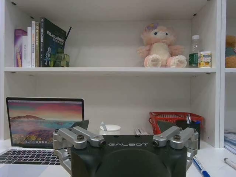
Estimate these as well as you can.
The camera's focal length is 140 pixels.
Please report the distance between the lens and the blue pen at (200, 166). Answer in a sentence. Looking through the camera, the blue pen at (200, 166) is about 44.9 cm away.
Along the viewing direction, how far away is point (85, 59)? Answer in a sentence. The image puts point (85, 59) at a depth of 89.5 cm.
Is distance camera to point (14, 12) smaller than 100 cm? yep
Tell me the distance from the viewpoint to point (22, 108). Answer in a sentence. From the lens, point (22, 108) is about 54.5 cm away.
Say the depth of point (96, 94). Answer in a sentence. From the lens, point (96, 94) is about 89.0 cm away.
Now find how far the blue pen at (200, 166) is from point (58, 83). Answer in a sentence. The estimated distance from the blue pen at (200, 166) to point (58, 83) is 82.7 cm.
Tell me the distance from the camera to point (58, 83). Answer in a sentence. Point (58, 83) has a depth from the camera of 90.5 cm.
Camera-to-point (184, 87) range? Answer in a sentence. The range from the camera to point (184, 87) is 85.9 cm.
